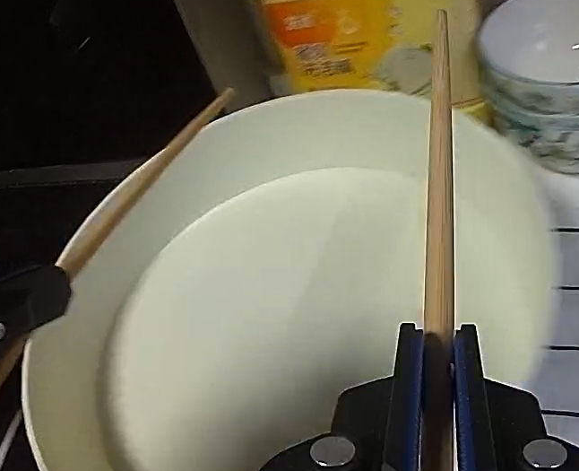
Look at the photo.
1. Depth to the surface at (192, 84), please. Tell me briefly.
Its depth is about 43.0cm.
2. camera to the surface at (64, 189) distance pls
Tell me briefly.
About 57.5cm.
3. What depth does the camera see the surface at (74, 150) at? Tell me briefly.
It's about 55.9cm away.
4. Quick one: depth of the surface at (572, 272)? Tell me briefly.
28.4cm, roughly.
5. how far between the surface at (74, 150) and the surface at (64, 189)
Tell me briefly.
My estimate is 4.6cm.
